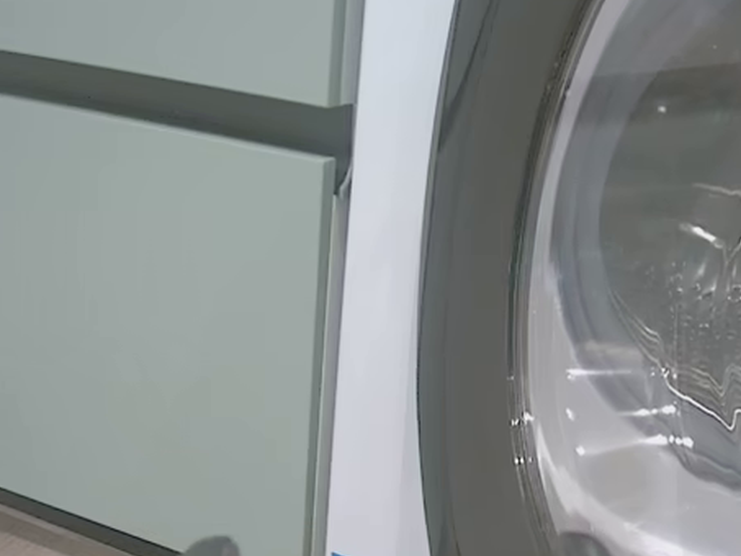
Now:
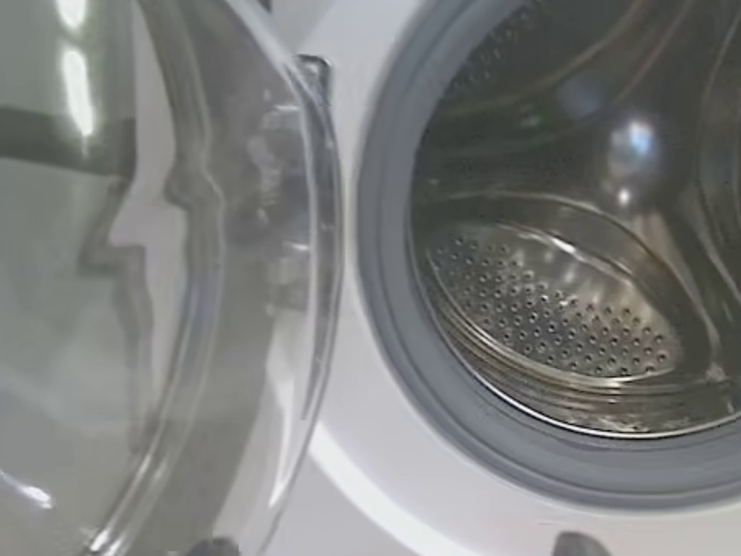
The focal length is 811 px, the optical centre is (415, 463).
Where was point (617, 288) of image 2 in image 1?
out of view
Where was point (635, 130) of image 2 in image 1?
out of view
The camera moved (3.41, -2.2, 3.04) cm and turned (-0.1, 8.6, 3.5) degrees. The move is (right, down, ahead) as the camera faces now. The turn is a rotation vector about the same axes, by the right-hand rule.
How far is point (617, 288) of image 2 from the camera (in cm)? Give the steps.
Same point in image 1: out of view, so can't triangulate
Estimated depth ≈ 85.6 cm
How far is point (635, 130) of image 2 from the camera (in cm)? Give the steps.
Same point in image 1: out of view, so can't triangulate
Estimated depth ≈ 77.7 cm
